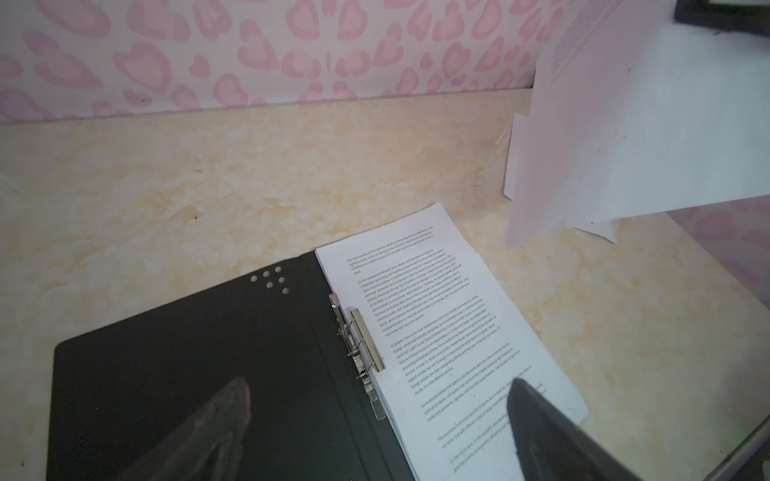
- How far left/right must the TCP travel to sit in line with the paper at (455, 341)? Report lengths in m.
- Best guess: 0.100 m right.
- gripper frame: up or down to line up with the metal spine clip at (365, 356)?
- The gripper should go down.
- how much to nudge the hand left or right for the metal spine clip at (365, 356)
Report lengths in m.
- My estimate is 0.010 m left.
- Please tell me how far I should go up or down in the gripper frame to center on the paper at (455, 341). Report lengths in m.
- Shift 0.165 m down.
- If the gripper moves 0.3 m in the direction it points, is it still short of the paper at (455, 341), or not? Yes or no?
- no
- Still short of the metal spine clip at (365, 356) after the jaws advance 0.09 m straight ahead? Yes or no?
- yes
